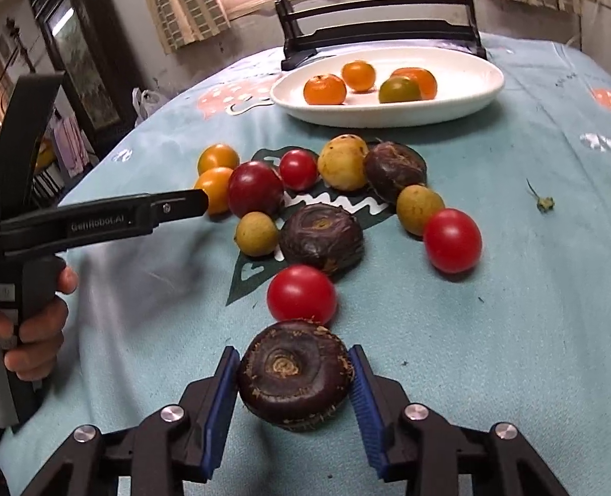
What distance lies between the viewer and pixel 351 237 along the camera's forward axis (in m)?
0.154

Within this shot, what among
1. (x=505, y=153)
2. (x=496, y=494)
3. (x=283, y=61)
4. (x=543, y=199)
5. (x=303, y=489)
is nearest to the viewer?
(x=496, y=494)

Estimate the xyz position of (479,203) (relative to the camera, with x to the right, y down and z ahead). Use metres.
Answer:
(0.106, -0.029, 0.168)

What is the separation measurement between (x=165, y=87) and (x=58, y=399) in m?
1.715

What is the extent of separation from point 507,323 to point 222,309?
14.5 cm

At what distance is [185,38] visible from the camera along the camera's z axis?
0.939 metres

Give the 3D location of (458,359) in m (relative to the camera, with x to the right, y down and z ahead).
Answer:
(0.064, 0.045, 0.111)

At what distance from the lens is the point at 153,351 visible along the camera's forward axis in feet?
0.508

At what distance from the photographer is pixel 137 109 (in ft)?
3.654

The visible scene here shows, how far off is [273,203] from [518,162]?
18.2 centimetres

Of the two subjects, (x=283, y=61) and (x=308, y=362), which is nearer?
(x=308, y=362)

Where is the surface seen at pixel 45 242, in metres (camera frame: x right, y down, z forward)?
(-0.121, -0.006, 0.107)

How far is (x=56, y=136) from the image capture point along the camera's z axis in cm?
145.9

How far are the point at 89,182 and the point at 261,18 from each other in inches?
42.09

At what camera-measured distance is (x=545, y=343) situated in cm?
10.0

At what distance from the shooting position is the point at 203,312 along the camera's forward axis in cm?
16.5

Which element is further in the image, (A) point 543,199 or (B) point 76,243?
(A) point 543,199

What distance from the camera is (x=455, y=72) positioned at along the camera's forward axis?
0.311m

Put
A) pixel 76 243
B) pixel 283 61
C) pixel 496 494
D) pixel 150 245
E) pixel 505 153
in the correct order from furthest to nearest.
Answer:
pixel 283 61, pixel 150 245, pixel 505 153, pixel 76 243, pixel 496 494

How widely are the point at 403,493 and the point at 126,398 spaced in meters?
0.141

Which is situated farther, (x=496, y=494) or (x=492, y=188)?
(x=492, y=188)

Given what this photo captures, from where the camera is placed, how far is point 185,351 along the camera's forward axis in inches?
5.91

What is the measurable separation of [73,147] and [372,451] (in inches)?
85.33
